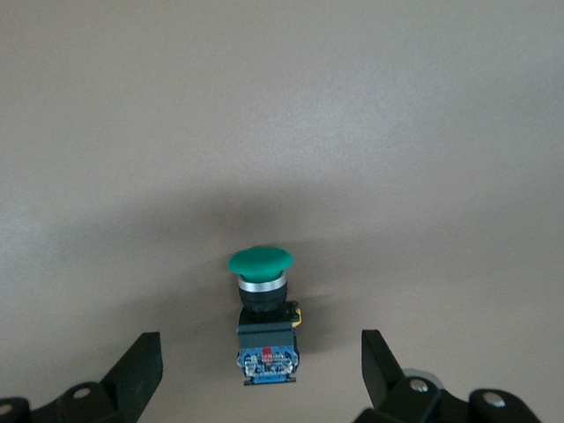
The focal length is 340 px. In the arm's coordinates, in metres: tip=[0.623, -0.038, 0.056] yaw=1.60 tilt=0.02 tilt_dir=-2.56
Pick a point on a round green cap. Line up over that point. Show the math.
Round green cap: pixel (259, 264)
Spot straight below the gripper: (266, 306)
Offset right in the image ≈ -0.004 m
Offset up in the image ≈ 0.025 m
Image right, in the arm's axes = (cos(yaw), sin(yaw)) = (cos(1.60), sin(1.60)) = (-0.029, 1.000)
Image up, in the arm's axes = (-sin(yaw), cos(yaw)) = (-1.000, -0.029)
Move = offset right · image right + offset up · image up = -0.004 · (-0.029, 1.000) + 0.025 · (-1.000, -0.029) = (-0.025, -0.005) m
Target = tip + move = (0.623, -0.038) + (-0.025, -0.005) = (0.598, -0.043) m
Distance to move = √((-0.025)² + (-0.005)²) = 0.025 m
Lined up before moving (within 0.02 m)? 0.025 ≥ 0.02, so no
